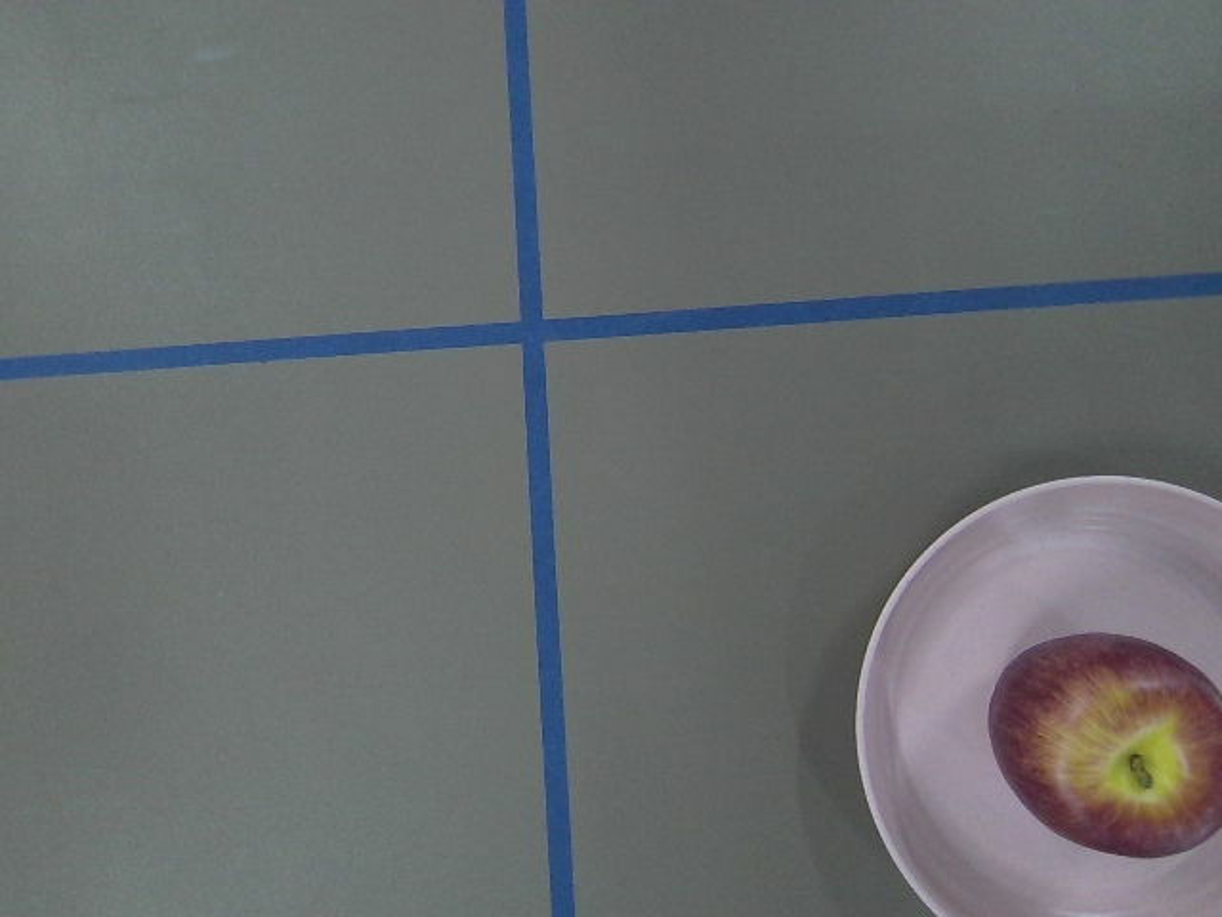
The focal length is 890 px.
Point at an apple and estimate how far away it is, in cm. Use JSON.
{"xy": [1104, 725], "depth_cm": 30.2}
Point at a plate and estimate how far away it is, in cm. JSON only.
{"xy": [1075, 554], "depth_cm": 37.1}
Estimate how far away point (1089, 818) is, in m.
0.305
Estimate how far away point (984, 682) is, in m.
0.371
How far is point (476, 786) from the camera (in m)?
0.386
